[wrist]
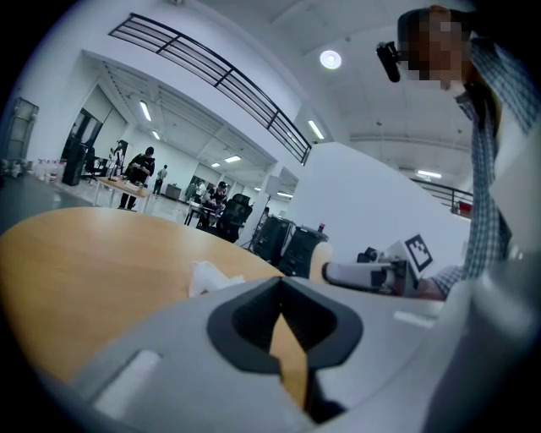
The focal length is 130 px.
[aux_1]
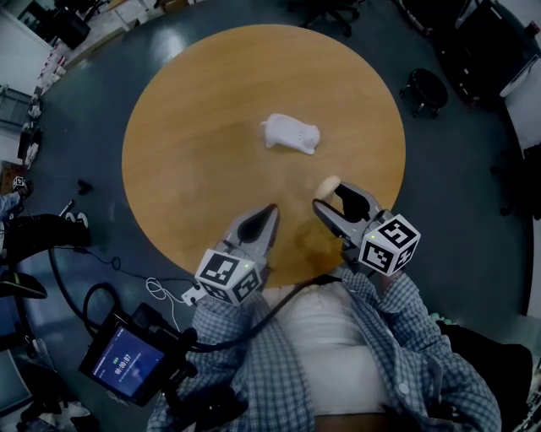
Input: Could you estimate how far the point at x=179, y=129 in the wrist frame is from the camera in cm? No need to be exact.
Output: 304 cm
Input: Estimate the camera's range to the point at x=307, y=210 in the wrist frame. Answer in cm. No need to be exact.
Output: 300 cm
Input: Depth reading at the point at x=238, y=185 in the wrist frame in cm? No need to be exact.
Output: 529 cm
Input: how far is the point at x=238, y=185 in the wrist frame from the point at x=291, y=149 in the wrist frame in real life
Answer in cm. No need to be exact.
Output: 278 cm
